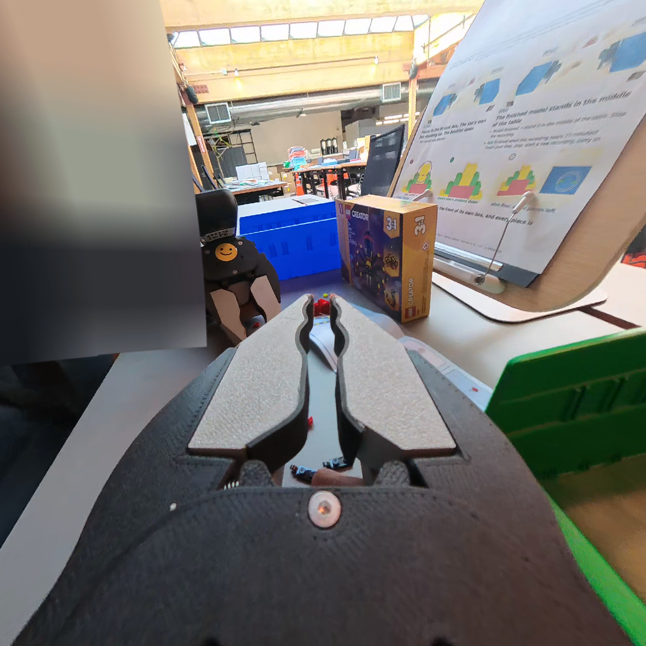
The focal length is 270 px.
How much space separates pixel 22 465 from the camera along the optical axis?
244 millimetres

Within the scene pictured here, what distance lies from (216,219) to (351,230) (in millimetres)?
215

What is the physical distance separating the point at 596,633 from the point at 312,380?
0.256 metres

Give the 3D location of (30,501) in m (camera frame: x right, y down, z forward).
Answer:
(-0.232, 0.142, 0.215)

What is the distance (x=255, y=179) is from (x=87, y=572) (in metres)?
4.274

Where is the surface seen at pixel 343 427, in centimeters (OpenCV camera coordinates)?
(0.6, 2.9, 7.6)

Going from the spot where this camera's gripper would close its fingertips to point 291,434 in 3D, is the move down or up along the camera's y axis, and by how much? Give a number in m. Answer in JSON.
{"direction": "down", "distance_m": 0.043}

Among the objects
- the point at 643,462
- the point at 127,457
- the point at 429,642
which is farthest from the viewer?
the point at 643,462

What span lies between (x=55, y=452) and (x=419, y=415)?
1.198ft

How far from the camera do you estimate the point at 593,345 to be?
0.449 ft

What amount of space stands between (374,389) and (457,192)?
35.9 centimetres

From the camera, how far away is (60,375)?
31.5 cm

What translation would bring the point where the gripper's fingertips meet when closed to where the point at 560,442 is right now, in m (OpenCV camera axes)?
(0.145, 0.086, 0.012)

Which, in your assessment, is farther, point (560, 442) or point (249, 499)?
point (560, 442)

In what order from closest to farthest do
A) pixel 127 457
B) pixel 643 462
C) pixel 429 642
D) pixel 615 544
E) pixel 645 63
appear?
pixel 429 642, pixel 127 457, pixel 615 544, pixel 643 462, pixel 645 63

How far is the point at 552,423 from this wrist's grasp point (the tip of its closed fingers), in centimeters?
15.1

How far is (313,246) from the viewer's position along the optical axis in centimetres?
51.9

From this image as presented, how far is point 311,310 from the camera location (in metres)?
0.122

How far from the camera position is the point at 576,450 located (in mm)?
170

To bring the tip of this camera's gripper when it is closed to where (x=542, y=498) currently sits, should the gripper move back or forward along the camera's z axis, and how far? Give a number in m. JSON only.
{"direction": "back", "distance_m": 0.097}

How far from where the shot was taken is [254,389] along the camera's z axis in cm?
7.9

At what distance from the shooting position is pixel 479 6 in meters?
4.642

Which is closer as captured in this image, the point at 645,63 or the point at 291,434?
the point at 291,434

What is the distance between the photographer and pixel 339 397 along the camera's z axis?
0.079 m

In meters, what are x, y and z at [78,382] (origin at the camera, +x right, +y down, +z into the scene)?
(-0.296, 0.072, 0.329)

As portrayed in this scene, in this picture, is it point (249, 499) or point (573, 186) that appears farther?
point (573, 186)

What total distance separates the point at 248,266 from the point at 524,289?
0.294m
